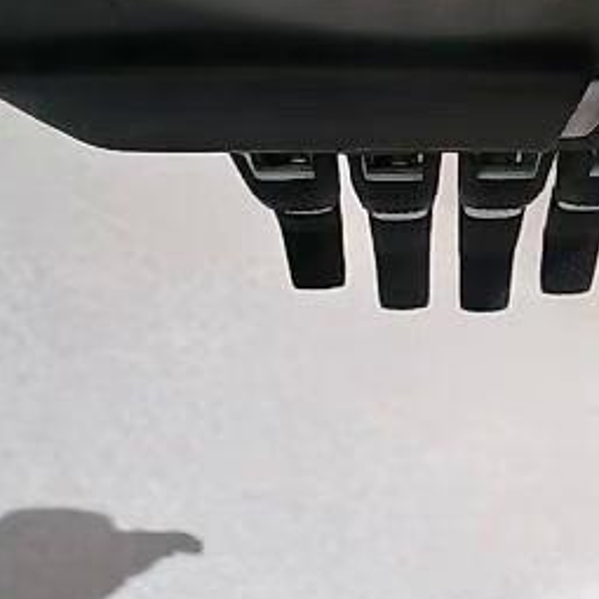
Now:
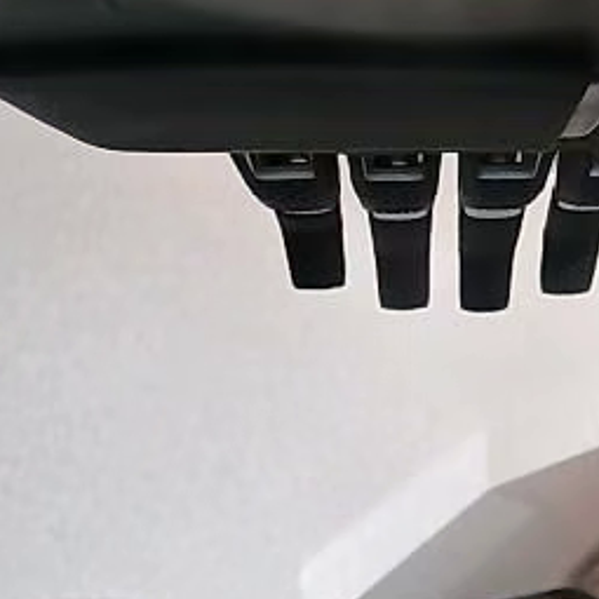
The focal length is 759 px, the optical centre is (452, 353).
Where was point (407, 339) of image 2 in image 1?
[563, 447]
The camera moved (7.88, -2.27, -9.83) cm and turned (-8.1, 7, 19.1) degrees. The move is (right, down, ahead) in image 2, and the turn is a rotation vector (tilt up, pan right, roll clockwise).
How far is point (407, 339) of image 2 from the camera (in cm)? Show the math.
Match in image 1: (563, 447)
Lens distortion: small
Corrected for the turn = (563, 447) rotated by (8.1, -7, -19.1) degrees = (477, 315)
Shift in x = 477 − 407 = 70 px
Pixels from centre = 477 − 452 = 25 px
Depth = (focal length × move right − pixels from centre × move ahead) ÷ shift = (759 × 7.88 − 25 × (-9.83)) ÷ 70 = (5980.92 − (-245.75)) ÷ 70 = 6226.67 ÷ 70 = 89.0 cm
